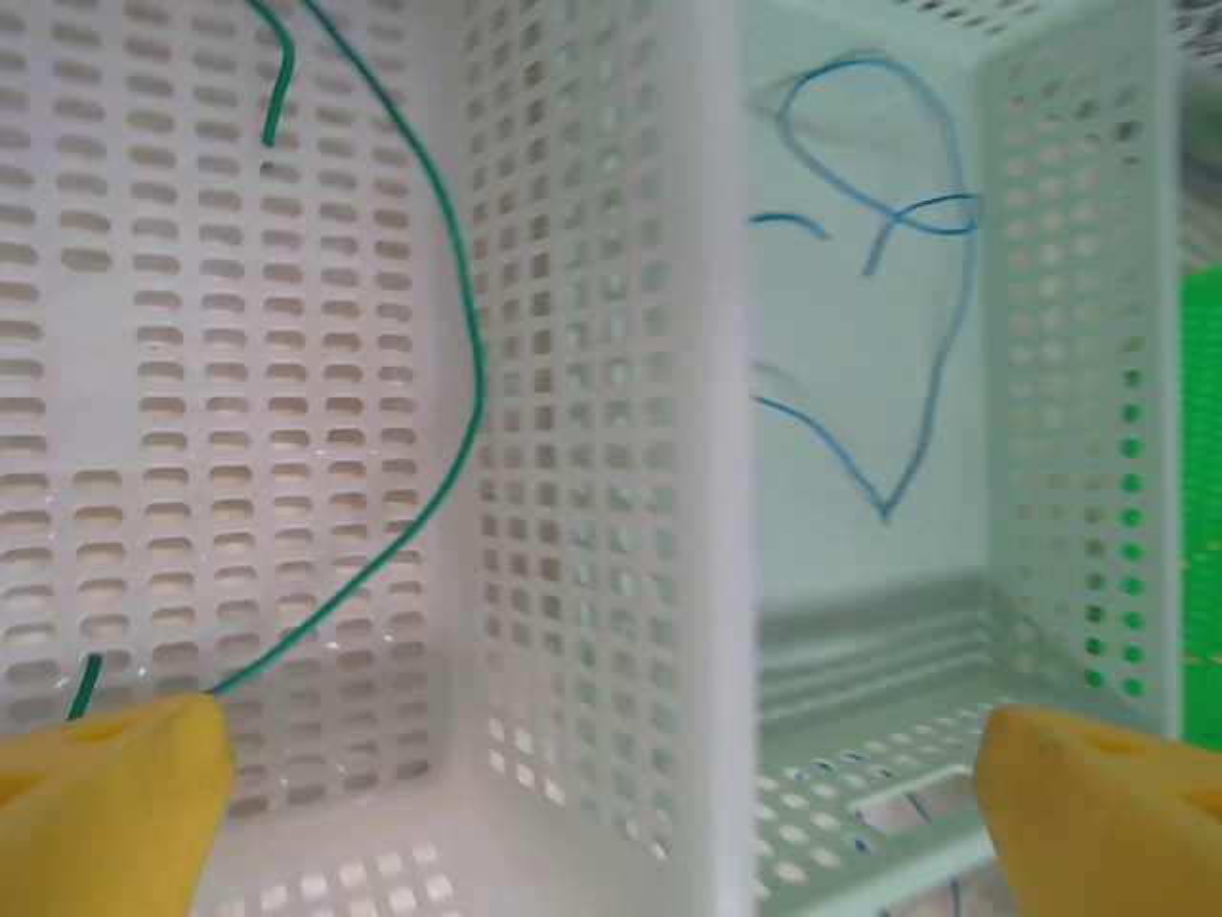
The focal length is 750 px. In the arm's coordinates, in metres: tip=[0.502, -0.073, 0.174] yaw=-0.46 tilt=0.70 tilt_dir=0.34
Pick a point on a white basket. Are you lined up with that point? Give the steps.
White basket: pixel (573, 287)
Going straight down, the gripper lands at: (348, 590)
Gap right in the image ≈ 0.042 m
Gap up in the image ≈ 0.082 m
Image right, in the arm's axes = (cos(yaw), sin(yaw)) = (cos(-0.46), sin(-0.46)) = (0.896, -0.444)
Image up, in the arm's axes = (-sin(yaw), cos(yaw)) = (0.444, 0.896)
Move = gap right × image right + gap up × image up = 0.042 × (0.896, -0.444) + 0.082 × (0.444, 0.896) = (0.074, 0.055) m
Target = tip + move = (0.502, -0.073) + (0.074, 0.055) = (0.576, -0.018) m
Distance to move = √(0.074² + 0.055²) = 0.092 m
Lined up (within 0.02 m)? 0.092 ≥ 0.02, so no
